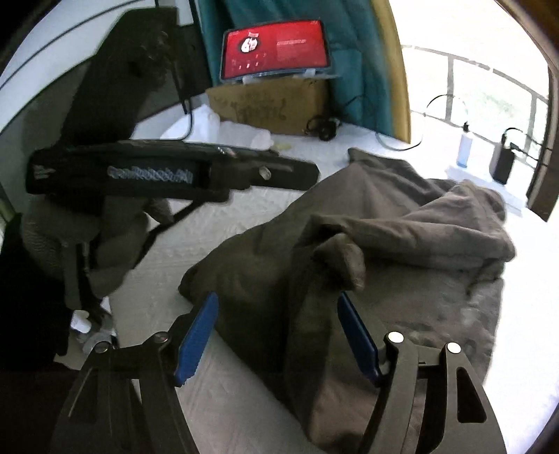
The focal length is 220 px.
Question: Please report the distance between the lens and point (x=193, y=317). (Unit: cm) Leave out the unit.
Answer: 8.7

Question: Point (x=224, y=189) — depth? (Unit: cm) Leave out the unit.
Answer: 7.5

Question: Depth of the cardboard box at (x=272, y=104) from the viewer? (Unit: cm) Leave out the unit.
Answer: 39.3

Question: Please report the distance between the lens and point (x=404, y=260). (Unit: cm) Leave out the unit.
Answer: 15.8

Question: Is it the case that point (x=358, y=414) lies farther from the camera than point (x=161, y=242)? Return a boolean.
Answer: False

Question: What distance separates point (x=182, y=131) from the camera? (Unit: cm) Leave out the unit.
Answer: 38.1

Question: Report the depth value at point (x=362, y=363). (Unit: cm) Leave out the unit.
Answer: 7.3

